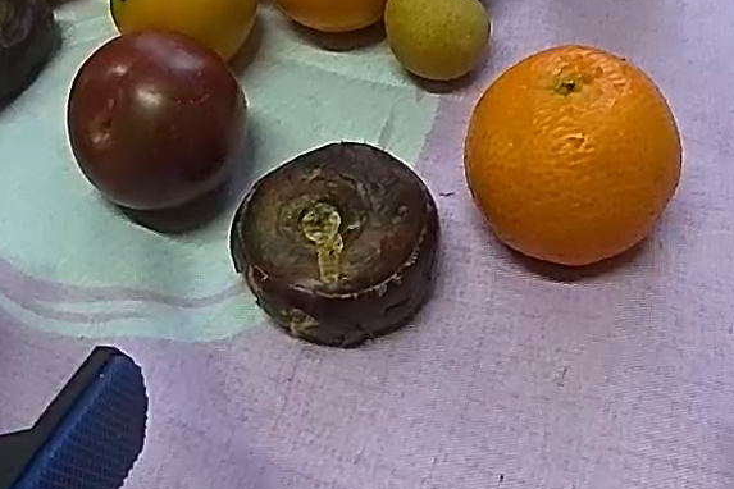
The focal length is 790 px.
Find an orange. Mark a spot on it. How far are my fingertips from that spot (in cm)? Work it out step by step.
Where the fingertips would meet: at (472, 346), depth ≈ 12.9 cm
Orange: at (571, 155), depth ≈ 14.9 cm
Ahead = object depth − fingertip depth = 14.9 − 12.9 = 2.0 cm
Right of the fingertips ≈ 1.9 cm
Down from the fingertips ≈ -3.2 cm
Total distance = √(ahead² + right² + down²) = √(2.0² + 1.9² + (-3.2)²) = 4.2 cm
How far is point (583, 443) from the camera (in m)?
0.143
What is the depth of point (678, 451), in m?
0.141
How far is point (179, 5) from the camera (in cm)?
18.3
